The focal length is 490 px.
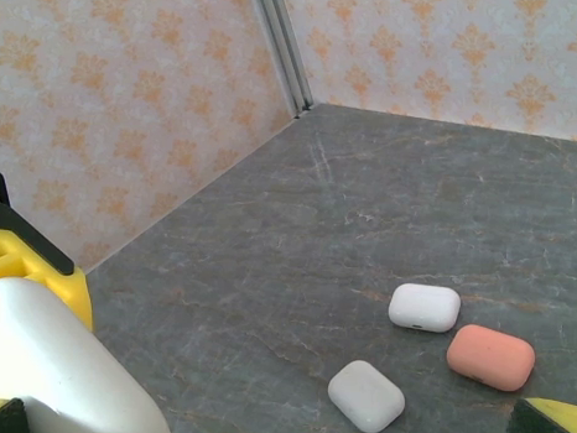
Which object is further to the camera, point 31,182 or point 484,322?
point 31,182

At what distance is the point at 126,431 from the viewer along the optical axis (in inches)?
3.58

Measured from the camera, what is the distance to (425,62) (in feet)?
2.31

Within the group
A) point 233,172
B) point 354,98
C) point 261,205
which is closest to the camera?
point 261,205

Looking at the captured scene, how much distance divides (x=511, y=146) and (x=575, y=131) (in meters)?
0.07

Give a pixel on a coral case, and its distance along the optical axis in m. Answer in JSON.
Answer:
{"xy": [490, 356], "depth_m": 0.370}

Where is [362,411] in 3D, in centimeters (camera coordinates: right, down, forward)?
(5.7, 15.0, 36.8)

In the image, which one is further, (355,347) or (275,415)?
(355,347)

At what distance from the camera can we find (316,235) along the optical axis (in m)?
0.59

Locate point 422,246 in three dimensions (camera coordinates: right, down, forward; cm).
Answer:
(14.1, 3.3, 51.7)

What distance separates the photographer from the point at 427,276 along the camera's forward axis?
0.48 meters

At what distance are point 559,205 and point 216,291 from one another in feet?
1.24

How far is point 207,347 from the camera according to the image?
1.625 feet

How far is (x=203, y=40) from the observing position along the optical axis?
0.80 meters

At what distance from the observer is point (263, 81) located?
0.90m

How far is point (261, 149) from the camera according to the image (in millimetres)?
817

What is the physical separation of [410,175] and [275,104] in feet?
1.27

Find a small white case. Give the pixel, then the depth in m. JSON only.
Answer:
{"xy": [425, 307], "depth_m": 0.426}

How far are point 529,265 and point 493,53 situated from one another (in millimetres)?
299
